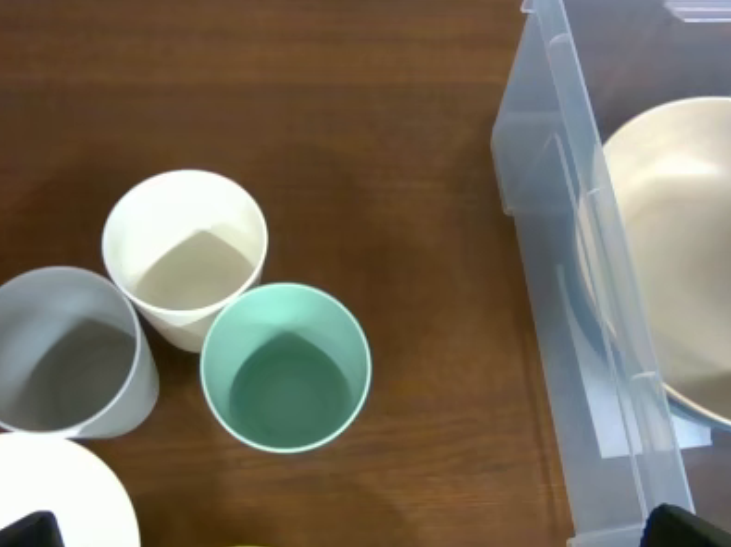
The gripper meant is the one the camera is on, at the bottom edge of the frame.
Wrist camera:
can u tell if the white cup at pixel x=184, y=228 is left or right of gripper left
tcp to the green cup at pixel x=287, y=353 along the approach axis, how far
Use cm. 23.2
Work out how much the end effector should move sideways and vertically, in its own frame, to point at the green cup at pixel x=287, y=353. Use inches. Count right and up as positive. [-1.6, -3.6]
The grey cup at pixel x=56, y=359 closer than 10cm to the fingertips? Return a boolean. False
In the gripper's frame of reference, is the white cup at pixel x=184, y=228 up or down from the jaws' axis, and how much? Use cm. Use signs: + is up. -2.2
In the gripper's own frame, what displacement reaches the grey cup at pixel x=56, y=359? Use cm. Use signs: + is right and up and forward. [-16.4, -8.4, 21.2]
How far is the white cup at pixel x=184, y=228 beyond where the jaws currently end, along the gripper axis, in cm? 25.0
